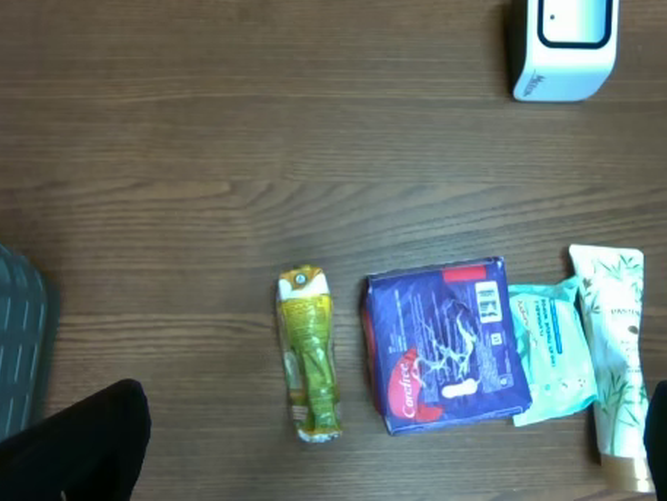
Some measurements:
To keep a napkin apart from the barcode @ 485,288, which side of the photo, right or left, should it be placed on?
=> Left
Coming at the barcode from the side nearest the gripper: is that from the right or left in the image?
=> Left
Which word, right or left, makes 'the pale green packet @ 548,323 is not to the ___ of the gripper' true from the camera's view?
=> Left
